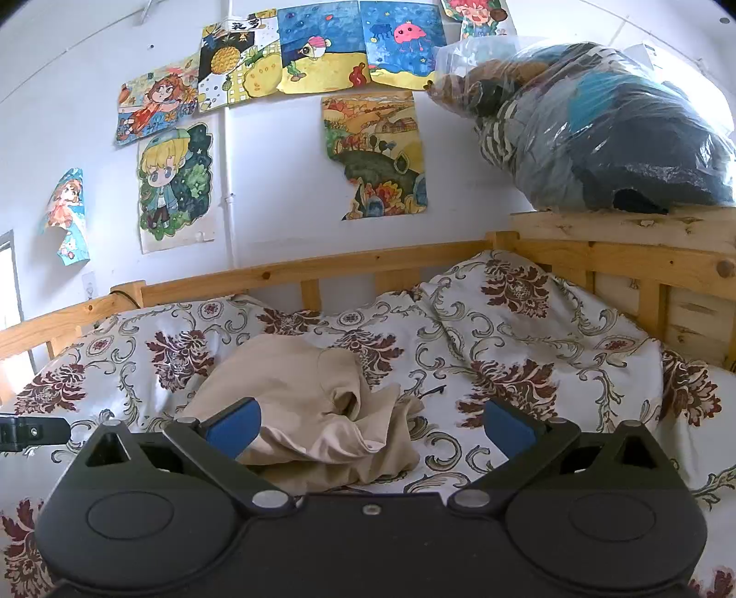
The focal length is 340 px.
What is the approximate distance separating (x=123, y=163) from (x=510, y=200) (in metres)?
1.211

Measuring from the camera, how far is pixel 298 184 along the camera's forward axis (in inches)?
34.34

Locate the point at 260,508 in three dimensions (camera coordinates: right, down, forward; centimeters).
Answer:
(-2.0, 3.4, 5.2)

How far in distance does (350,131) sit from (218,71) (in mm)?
467

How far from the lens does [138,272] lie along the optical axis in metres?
0.863

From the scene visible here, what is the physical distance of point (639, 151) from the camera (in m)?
0.345

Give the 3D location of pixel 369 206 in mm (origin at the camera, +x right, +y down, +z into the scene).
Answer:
(-8, -302, 904)

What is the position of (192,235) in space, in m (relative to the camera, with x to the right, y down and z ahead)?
(-0.510, -0.232, 0.865)

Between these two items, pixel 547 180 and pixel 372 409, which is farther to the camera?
pixel 547 180

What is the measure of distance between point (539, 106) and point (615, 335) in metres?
0.446

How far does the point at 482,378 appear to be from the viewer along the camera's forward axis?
0.524m

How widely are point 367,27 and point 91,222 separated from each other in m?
1.070

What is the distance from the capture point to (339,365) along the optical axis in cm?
52.6

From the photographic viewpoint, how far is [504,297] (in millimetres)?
654

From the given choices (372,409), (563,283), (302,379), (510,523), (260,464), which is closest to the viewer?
(510,523)

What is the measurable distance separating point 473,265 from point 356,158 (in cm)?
43.2

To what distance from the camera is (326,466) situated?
1.069ft

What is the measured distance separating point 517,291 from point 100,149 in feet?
4.263

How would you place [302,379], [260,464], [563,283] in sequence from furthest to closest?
[563,283]
[302,379]
[260,464]

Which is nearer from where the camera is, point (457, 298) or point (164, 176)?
point (457, 298)

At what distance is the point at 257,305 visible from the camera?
33.18 inches

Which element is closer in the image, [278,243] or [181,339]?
[181,339]

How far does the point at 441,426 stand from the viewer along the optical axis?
42.1 centimetres
